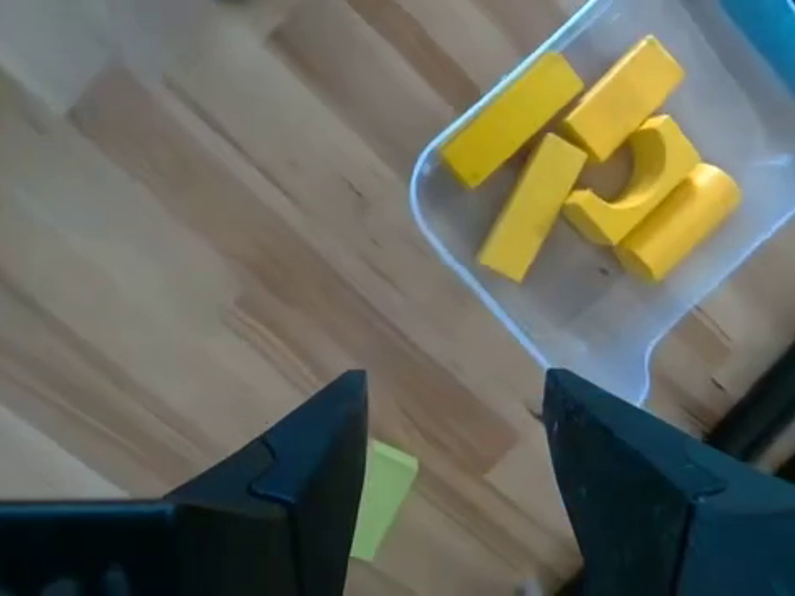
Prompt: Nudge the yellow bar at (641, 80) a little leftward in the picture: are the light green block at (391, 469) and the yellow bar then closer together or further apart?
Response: closer together

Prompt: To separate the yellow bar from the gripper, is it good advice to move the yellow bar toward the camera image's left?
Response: no

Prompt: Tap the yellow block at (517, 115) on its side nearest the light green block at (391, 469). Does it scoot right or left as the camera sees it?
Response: right

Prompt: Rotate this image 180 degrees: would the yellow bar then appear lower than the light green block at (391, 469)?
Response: yes

